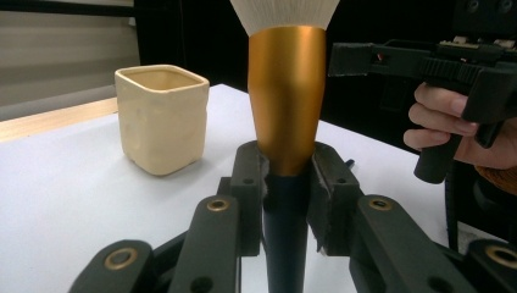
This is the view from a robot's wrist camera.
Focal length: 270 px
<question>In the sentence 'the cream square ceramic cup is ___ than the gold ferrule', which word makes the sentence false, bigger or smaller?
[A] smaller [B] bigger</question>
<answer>[A] smaller</answer>
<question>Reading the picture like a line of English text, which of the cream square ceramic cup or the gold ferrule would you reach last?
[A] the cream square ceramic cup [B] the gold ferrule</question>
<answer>[B] the gold ferrule</answer>
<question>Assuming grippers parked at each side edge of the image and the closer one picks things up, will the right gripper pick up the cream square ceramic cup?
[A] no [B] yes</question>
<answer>[A] no</answer>
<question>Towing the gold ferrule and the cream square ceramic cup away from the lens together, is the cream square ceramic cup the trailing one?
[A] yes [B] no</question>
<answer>[B] no</answer>
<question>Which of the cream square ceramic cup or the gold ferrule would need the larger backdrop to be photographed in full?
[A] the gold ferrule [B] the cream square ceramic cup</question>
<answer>[B] the cream square ceramic cup</answer>
